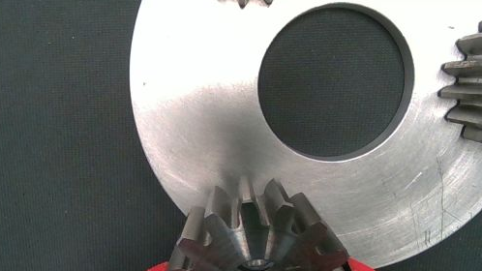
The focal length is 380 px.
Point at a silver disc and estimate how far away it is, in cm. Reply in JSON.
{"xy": [396, 196], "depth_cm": 13.1}
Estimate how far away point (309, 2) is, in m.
0.116
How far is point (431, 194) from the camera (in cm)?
13.1
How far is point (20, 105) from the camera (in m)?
0.135
